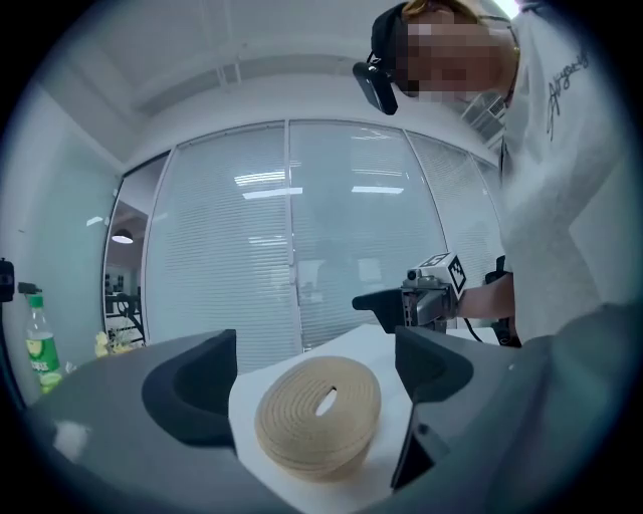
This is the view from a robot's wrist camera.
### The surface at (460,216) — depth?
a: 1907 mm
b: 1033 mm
b: 1033 mm

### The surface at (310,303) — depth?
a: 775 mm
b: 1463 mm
a: 775 mm

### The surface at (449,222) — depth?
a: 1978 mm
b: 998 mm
b: 998 mm

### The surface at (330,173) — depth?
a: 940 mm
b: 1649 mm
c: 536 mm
a: 940 mm

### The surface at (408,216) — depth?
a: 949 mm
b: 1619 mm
a: 949 mm

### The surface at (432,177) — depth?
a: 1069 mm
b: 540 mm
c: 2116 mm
a: 1069 mm

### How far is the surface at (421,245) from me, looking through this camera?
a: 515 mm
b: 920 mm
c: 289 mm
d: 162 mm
b: 920 mm

